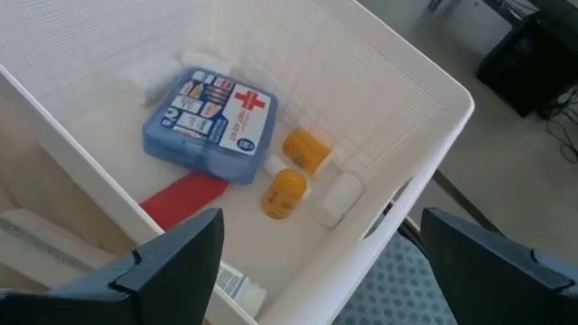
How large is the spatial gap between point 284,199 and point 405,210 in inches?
7.41

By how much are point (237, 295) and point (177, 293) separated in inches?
10.74

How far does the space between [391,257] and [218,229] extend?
1.167ft

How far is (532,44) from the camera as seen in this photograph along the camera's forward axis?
2.118 m

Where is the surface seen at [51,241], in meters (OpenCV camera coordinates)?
(-0.219, 0.073, 0.313)

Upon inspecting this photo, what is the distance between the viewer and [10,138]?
1.299 ft

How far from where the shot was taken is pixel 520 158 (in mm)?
2128

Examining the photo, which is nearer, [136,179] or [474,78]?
[136,179]

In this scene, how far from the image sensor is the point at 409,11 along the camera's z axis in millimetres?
2674

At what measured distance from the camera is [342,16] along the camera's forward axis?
0.386m

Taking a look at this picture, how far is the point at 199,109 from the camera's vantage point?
1.342 feet

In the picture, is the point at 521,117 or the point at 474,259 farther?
the point at 521,117

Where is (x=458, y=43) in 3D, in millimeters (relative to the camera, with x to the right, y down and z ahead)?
(1351, -948, 2626)

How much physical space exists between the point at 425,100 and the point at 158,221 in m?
0.317

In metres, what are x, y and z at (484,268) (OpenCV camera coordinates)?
(0.046, 0.025, 0.076)

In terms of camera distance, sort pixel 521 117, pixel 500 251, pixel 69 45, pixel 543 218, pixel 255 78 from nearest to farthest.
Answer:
pixel 500 251, pixel 69 45, pixel 255 78, pixel 543 218, pixel 521 117

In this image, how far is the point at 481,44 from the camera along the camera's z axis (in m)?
2.726

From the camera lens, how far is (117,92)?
1.460ft

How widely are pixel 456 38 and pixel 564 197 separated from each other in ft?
4.702

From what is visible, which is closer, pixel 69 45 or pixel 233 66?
pixel 69 45

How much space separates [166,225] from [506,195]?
2.102 m

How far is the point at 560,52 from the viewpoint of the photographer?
2042 mm

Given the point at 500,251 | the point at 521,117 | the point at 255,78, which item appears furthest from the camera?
the point at 521,117
